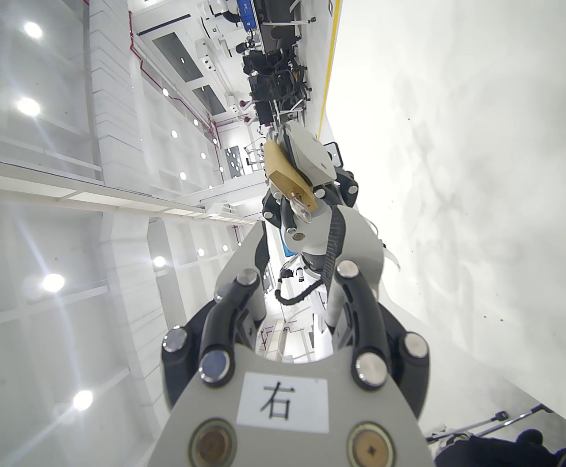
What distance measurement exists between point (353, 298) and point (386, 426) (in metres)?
0.04

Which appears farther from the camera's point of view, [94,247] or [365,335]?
[94,247]

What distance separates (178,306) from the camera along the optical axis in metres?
4.73

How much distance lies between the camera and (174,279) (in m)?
4.75

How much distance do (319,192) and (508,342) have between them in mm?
281

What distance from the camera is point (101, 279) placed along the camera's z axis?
327.4 centimetres

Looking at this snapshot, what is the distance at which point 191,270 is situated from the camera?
17.927 ft

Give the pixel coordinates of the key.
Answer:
(302, 211)

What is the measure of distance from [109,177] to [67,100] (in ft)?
5.07

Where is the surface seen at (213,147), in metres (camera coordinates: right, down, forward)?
(-2.335, -2.623, 7.360)

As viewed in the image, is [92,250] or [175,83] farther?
[175,83]

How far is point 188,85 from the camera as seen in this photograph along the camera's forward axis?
6375 millimetres

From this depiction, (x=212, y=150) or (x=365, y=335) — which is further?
(x=212, y=150)

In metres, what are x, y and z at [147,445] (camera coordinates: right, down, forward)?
(-2.208, 3.657, 3.156)

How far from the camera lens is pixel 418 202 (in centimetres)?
33.9

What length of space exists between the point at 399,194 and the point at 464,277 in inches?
6.80

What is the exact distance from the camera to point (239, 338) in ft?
0.28

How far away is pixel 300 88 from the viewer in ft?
14.43
